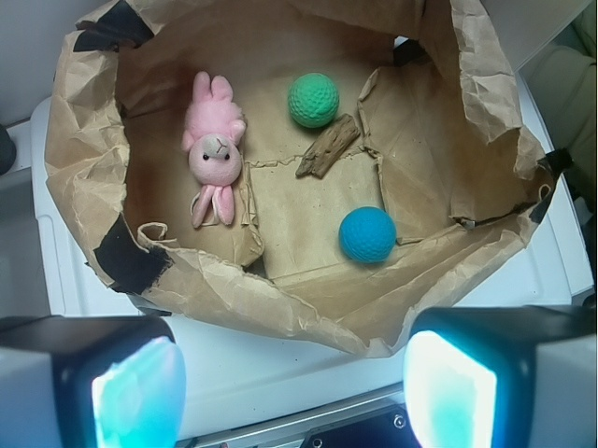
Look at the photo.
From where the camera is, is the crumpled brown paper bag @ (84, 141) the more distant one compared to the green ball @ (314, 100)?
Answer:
No.
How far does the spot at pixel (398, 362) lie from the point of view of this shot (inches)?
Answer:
About 8.9 inches.
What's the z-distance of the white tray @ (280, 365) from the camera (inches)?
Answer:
About 8.9 inches.
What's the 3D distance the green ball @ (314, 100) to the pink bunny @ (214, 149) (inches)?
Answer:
About 3.2 inches.
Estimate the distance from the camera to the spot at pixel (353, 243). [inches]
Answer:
About 8.5 inches.
